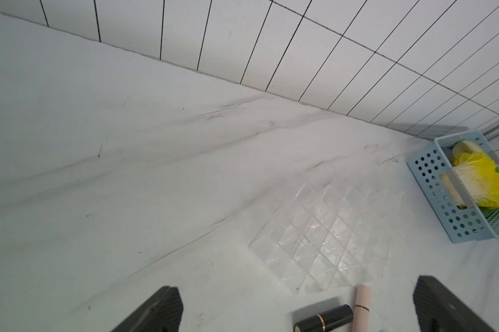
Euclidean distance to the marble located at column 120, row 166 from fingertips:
9.9 in
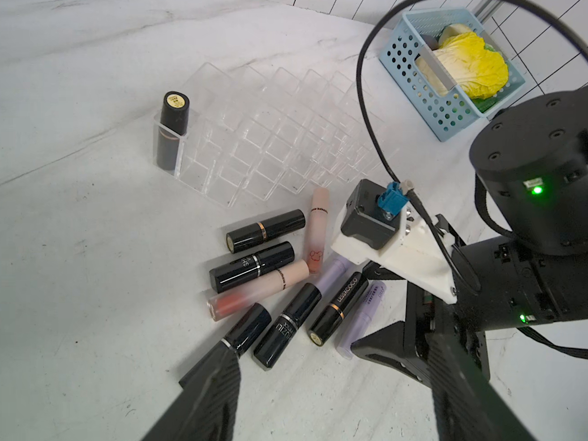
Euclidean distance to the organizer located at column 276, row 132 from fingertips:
11.6 in
